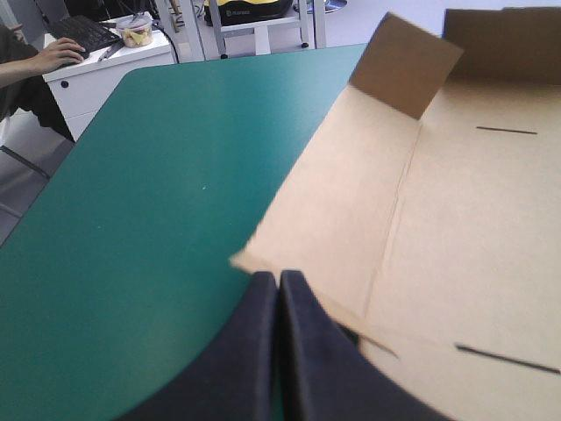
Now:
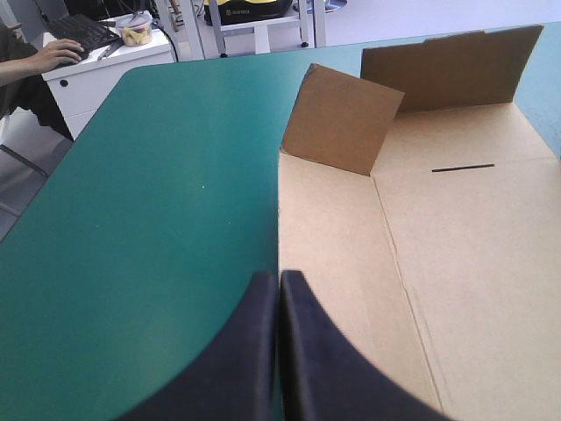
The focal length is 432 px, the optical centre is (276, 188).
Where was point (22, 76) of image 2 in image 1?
[23, 77]
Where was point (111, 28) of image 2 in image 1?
[112, 29]
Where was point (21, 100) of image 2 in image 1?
[22, 101]
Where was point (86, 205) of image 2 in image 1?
[87, 206]
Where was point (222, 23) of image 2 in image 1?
[222, 23]
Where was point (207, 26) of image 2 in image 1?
[207, 27]
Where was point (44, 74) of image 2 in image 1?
[45, 75]
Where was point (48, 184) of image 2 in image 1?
[49, 185]
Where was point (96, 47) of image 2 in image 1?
[97, 48]
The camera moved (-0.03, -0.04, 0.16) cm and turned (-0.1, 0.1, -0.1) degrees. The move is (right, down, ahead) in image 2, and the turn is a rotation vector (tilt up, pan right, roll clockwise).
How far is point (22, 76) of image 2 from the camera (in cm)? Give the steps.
Match in image 1: (23, 77)
Lens distortion: small
Corrected for the turn = (23, 77) rotated by (0.1, -0.1, 0.1) degrees = (22, 76)
Shift in x = 22 - 22 = 0 px, too small to triangulate
Depth by eye ≈ 123.8 cm
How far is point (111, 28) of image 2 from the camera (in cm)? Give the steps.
Match in image 1: (112, 29)
Lens distortion: small
Corrected for the turn = (112, 29) rotated by (0.1, -0.1, 0.1) degrees = (111, 28)
Shift in x = 111 - 111 = 0 px, too small to triangulate
Depth by eye ≈ 151.9 cm
